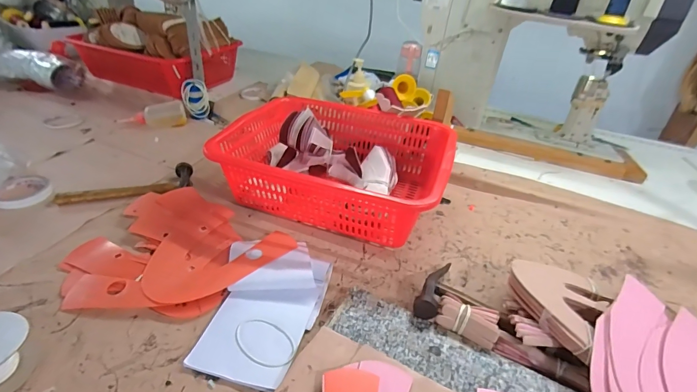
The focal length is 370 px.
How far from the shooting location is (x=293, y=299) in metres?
0.53

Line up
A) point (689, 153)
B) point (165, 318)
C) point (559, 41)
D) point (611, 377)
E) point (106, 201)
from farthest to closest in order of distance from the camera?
point (559, 41) > point (689, 153) > point (106, 201) > point (165, 318) > point (611, 377)

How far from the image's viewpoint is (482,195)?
2.655 feet

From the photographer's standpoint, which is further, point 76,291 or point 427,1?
point 427,1

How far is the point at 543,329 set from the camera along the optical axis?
489mm

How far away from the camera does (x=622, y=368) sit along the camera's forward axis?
1.439 ft

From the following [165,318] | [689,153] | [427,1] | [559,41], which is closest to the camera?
[165,318]

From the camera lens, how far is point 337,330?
1.626 feet

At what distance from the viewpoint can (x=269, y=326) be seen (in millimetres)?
502

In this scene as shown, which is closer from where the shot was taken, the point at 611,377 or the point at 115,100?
the point at 611,377

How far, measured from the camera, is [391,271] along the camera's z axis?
614mm

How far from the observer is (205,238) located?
2.023 ft

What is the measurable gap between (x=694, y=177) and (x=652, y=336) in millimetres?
649

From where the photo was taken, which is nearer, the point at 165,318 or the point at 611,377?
the point at 611,377

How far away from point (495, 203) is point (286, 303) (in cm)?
50.1

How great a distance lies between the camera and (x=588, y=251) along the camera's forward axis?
26.96 inches

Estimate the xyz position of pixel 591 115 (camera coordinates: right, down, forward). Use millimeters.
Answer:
(617, -203, 935)

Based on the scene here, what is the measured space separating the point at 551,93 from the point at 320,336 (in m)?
1.92

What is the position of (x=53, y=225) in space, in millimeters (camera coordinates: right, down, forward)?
(-495, 49, 619)

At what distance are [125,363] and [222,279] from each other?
15.5cm

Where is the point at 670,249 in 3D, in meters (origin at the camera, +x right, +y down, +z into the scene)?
(0.611, 0.102, 0.701)

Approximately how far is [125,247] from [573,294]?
690 mm

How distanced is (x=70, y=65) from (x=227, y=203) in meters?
0.73
